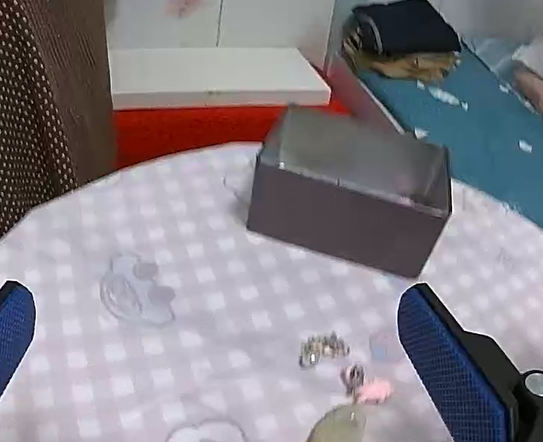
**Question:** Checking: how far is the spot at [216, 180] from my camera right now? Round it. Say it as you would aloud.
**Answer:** Forty centimetres.

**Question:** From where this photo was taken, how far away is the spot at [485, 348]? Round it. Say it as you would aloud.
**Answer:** Nine centimetres.

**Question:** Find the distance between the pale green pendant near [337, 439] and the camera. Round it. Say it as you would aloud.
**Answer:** Twenty-four centimetres.

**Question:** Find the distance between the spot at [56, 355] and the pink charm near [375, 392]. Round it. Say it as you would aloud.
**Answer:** Twenty centimetres.

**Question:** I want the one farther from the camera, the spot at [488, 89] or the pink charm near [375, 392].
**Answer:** The spot at [488, 89].

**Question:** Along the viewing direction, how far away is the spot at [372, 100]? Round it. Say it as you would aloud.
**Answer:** One hundred twenty-three centimetres.

